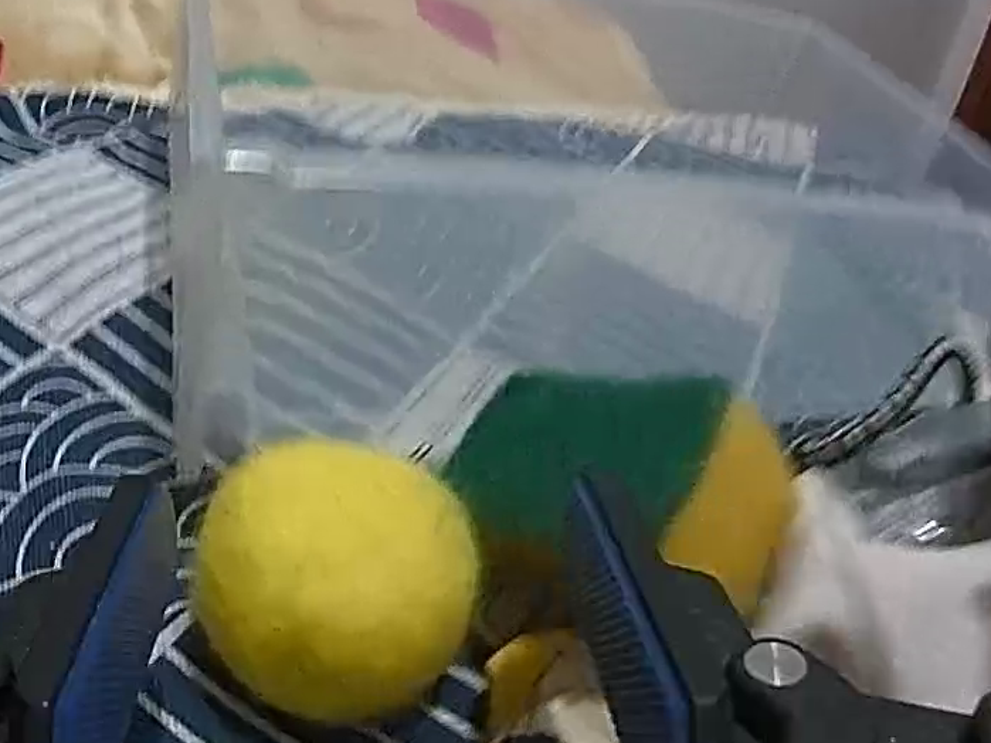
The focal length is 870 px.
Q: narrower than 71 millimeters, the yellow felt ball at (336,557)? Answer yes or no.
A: Yes
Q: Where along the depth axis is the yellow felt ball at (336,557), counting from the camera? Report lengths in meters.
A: 0.126 meters
